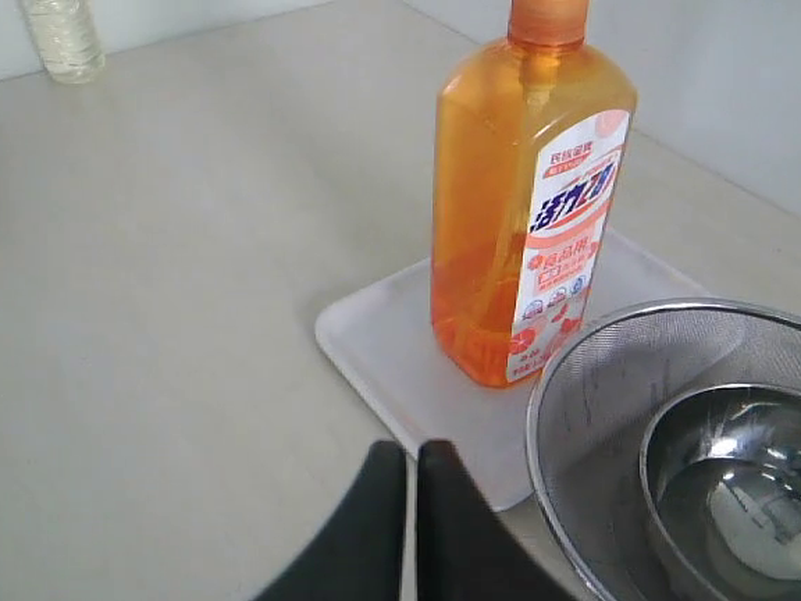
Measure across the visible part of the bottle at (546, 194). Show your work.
Real size ≈ 10.0 cm
Endpoints: (435, 167), (607, 210)
Size in the image = sqrt((607 - 435)^2 + (210 - 167)^2) = 177 px
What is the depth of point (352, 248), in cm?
58.1
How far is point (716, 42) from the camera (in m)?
0.602
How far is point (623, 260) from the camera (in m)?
0.568
